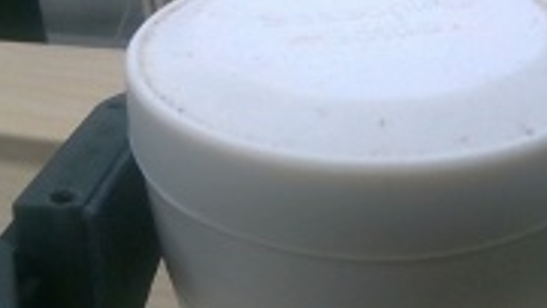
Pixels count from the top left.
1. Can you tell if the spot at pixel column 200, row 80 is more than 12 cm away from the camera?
No
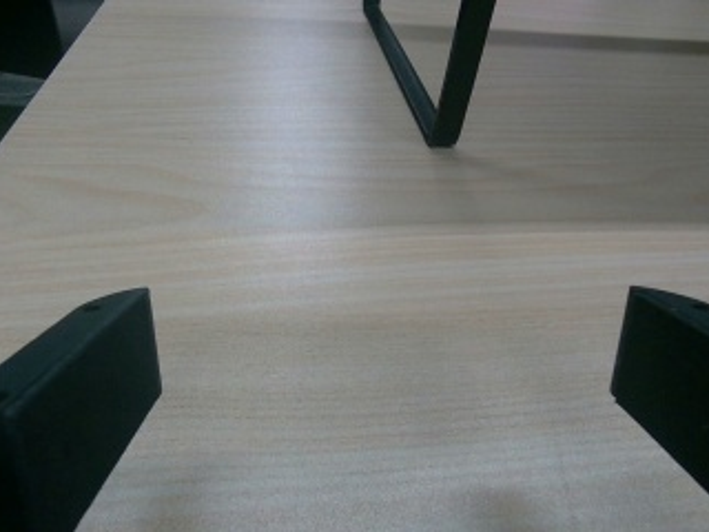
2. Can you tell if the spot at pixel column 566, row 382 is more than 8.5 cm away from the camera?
Yes
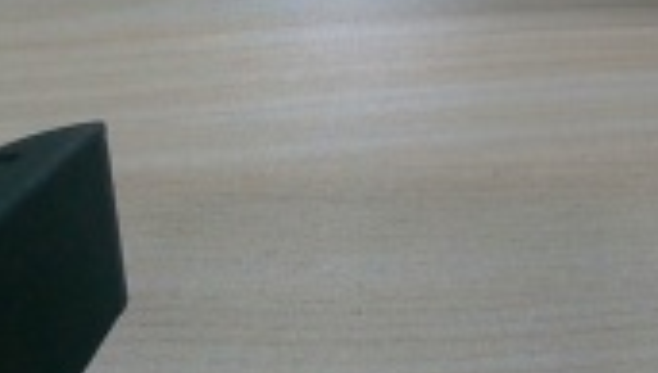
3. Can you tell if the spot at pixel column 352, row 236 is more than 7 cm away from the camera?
Yes
